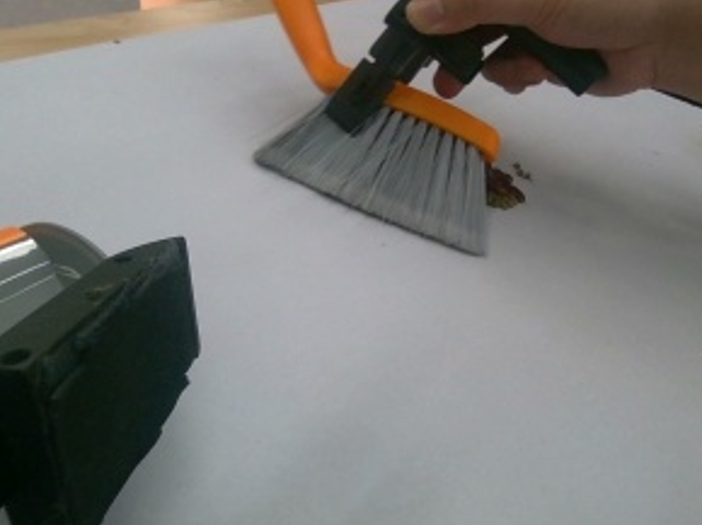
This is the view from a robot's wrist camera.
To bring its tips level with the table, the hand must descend 106 mm.
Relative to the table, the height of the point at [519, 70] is 76 mm.
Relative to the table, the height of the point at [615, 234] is 0 mm.
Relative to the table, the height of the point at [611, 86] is 84 mm.
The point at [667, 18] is 125 mm above the table.
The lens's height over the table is 176 mm.
